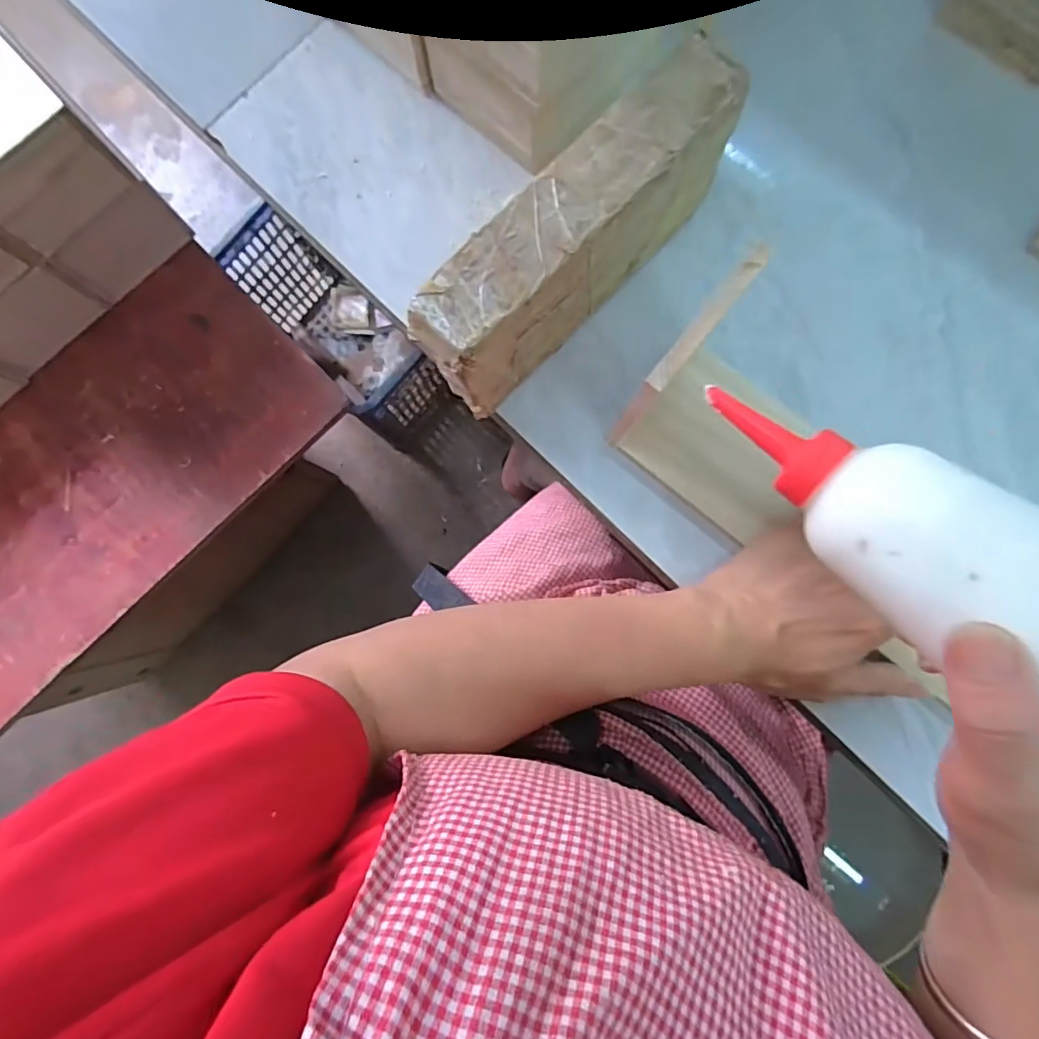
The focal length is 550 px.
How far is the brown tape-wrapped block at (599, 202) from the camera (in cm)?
32.2
